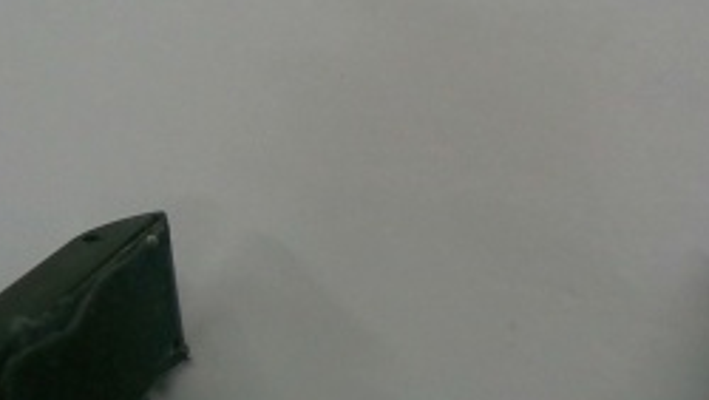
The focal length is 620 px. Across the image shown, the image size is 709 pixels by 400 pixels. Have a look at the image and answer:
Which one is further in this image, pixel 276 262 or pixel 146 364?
pixel 276 262

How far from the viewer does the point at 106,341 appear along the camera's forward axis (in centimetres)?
7.5

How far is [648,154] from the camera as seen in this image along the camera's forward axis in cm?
11.9

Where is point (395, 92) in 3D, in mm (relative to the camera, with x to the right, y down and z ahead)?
(9, -23, 129)

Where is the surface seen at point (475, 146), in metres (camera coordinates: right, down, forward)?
(0.025, -0.011, 0.123)

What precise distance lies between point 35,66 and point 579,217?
11.9 centimetres

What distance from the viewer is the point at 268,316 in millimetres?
117

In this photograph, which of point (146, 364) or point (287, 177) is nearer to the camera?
point (146, 364)

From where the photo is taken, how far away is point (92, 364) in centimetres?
7.3

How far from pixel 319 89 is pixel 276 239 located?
3.3 cm

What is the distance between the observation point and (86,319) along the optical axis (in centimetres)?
7.2

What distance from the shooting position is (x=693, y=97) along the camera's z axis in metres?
0.122

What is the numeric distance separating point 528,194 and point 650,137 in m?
0.028

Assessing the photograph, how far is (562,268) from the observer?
11.4 centimetres

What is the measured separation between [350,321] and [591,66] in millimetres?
73

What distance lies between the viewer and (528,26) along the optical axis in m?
0.131

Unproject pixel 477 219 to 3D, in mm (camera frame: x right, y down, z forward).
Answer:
(24, 4, 118)

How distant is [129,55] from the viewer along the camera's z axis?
0.139 m

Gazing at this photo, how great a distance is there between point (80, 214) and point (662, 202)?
11.5 cm

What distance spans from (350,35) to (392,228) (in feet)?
0.146
